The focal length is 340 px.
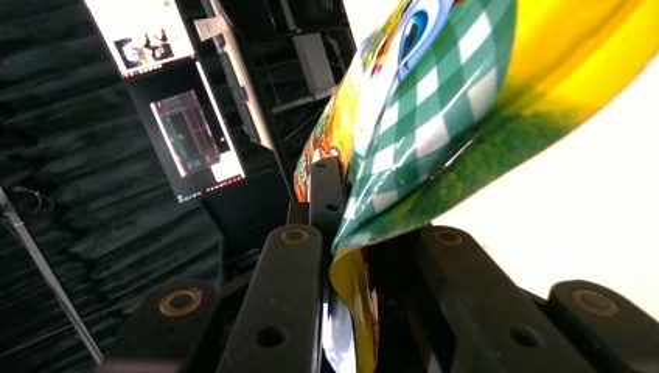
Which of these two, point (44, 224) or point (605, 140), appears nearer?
point (605, 140)

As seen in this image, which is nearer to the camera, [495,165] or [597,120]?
[495,165]

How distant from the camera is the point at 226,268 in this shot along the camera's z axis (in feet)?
5.44

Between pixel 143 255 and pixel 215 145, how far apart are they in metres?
0.95

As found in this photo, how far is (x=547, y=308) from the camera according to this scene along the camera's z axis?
6.4 cm

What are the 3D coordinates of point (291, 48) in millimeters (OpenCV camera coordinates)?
(-197, -712, 1739)

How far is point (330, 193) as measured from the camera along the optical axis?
3.89 inches

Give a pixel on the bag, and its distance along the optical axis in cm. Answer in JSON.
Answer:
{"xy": [435, 101], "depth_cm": 6.3}

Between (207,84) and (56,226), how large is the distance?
124.7cm

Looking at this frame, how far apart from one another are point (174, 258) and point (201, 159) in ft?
2.68

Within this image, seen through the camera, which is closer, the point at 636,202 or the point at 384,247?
the point at 384,247

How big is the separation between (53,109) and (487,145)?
2289 millimetres

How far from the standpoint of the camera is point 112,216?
1.95m

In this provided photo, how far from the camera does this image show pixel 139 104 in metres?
1.50

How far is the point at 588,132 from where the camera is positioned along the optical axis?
269mm

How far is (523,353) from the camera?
1.93 inches

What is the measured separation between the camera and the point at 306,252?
2.84 inches

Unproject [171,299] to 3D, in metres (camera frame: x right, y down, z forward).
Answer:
(-0.029, 0.021, 0.062)
